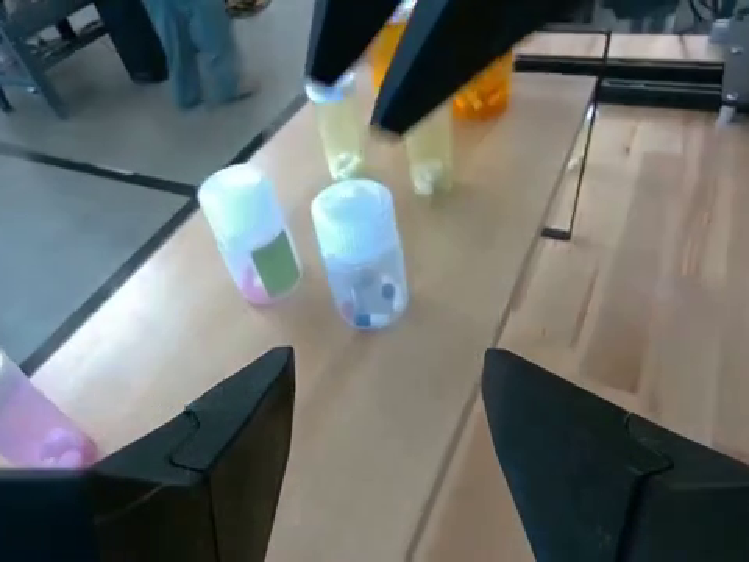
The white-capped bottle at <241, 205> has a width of 1.2 in.
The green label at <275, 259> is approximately 0.7 in in width.
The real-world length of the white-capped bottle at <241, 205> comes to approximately 2.5 in.
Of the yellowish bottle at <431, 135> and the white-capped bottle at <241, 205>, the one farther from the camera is the yellowish bottle.
